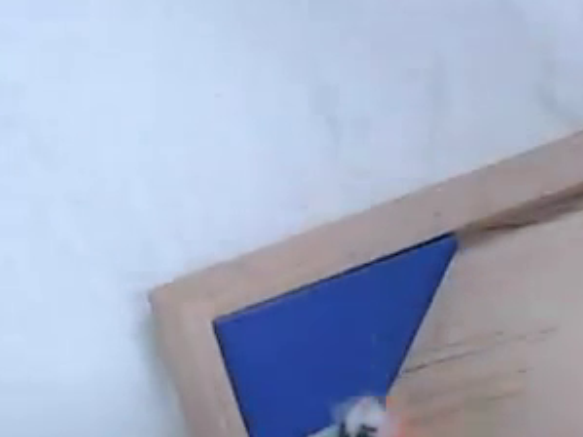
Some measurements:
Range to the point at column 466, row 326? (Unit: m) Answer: 0.164 m.
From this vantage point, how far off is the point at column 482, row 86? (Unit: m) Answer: 0.177 m.
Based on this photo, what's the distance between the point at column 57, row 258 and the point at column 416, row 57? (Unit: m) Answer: 0.081 m.
